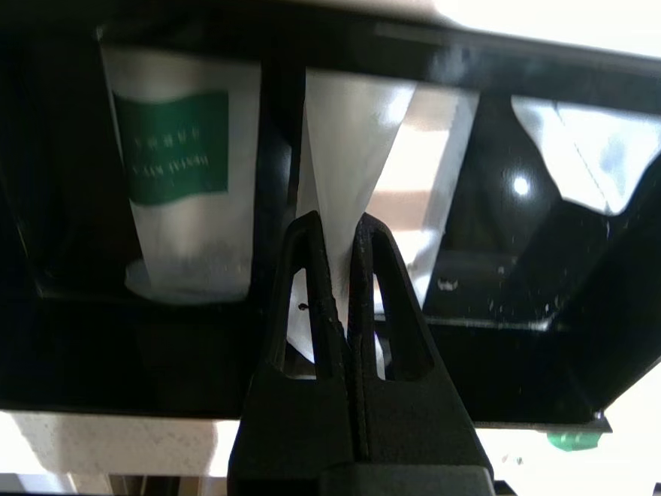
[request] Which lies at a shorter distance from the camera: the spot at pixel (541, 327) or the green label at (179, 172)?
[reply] Looks like the green label at (179, 172).
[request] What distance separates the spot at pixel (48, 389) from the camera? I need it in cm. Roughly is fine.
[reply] Its depth is about 14 centimeters.
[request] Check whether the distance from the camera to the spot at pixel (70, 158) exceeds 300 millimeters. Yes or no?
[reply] no
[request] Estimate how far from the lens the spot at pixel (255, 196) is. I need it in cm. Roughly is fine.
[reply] It's roughly 14 centimeters from the lens.
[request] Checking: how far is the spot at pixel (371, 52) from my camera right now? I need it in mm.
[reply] Close to 65 millimeters.
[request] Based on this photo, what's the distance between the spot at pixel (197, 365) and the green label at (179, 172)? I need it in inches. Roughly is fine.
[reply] The distance is about 3 inches.
